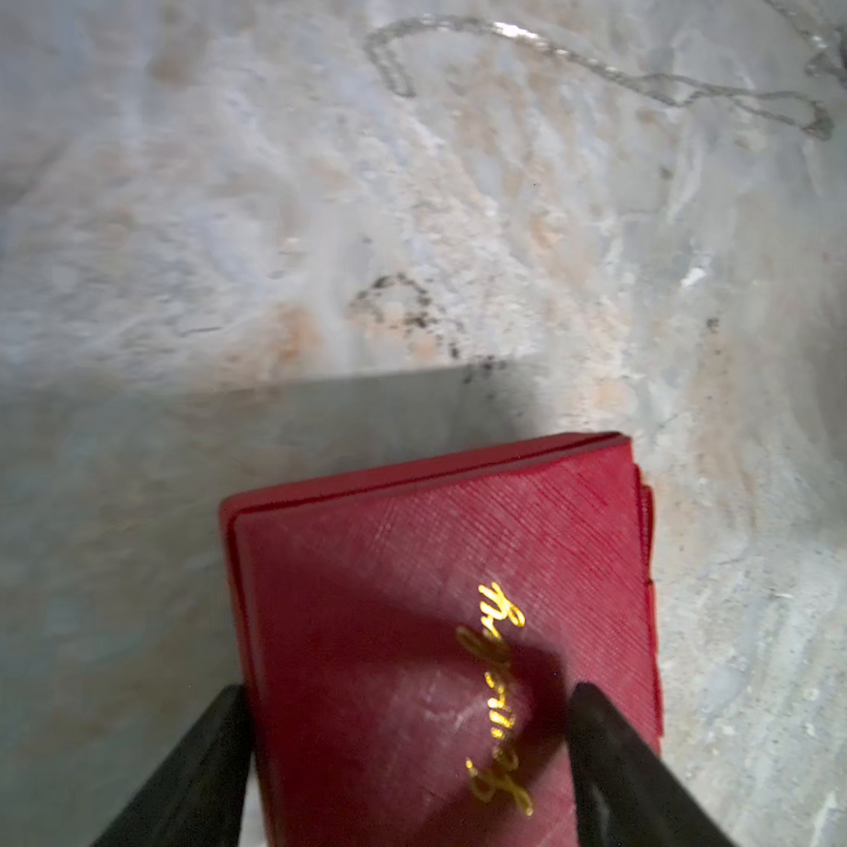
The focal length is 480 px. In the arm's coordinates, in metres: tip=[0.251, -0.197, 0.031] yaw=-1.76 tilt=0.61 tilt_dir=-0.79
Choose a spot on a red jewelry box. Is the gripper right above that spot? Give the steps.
Red jewelry box: at (432, 572)
Spot straight below the gripper: (404, 701)
Offset right in the picture ≈ 0.002 m
Offset up in the picture ≈ 0.026 m
Picture right, in the arm's axes = (cos(yaw), sin(yaw)) = (cos(-1.76), sin(-1.76)) = (-0.188, -0.982)
Picture up, in the arm's axes = (-sin(yaw), cos(yaw)) = (0.982, -0.188)
Move = offset right × picture right + offset up × picture up = 0.002 × (-0.188, -0.982) + 0.026 × (0.982, -0.188) = (0.025, -0.007) m
Target = tip + move = (0.251, -0.197) + (0.025, -0.007) = (0.276, -0.204) m
Distance to move = √(0.025² + (-0.007)²) = 0.026 m
Lined up (within 0.02 m)? 0.026 ≥ 0.02, so no
